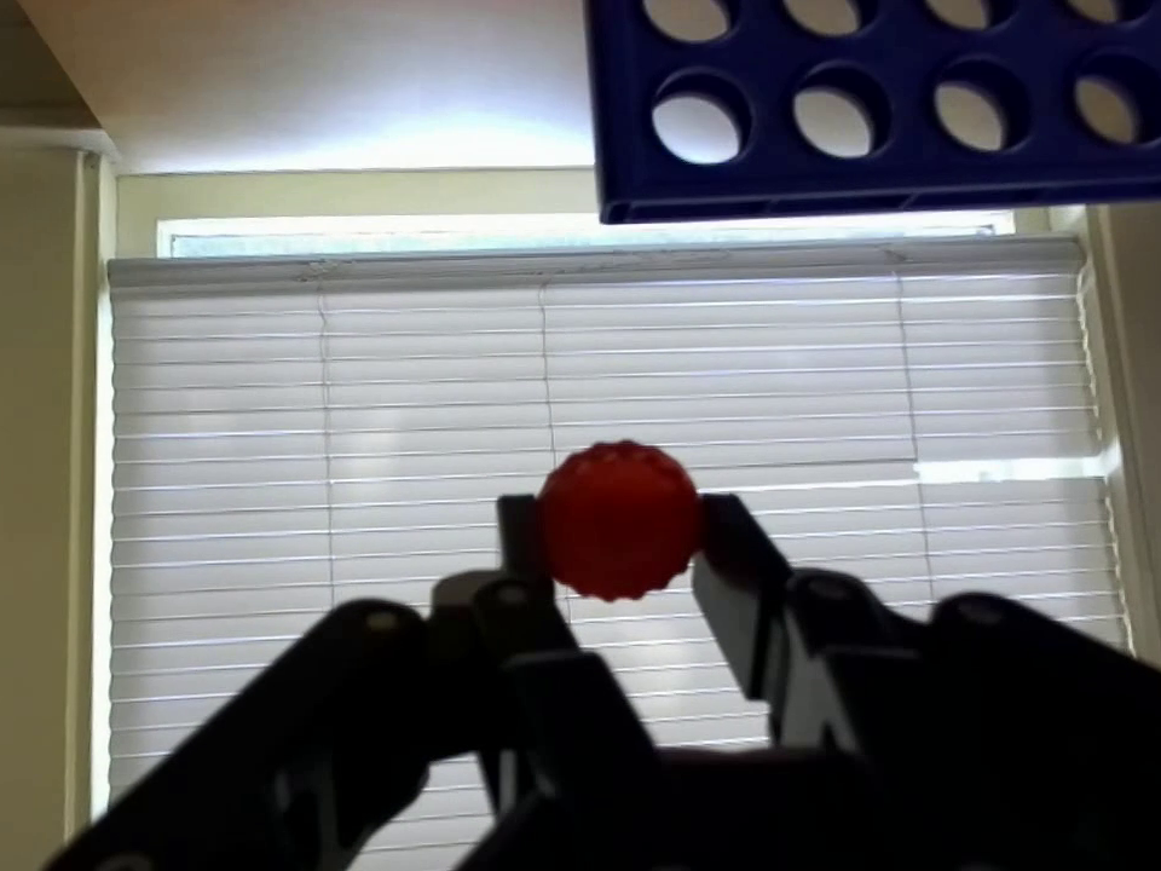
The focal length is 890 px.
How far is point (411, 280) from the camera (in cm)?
77.1
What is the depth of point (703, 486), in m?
0.774
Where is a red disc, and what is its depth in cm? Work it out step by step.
Position in the image: (617, 497)
Edges: (613, 443), (627, 596)
Apparent size = √((627 − 613)² + (596 − 443)²) = 154 px
True size ≈ 2.8 cm
Depth = focal length × true size / apparent size = 890 × 2.8 / 154 = 16.2 cm
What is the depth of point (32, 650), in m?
0.697
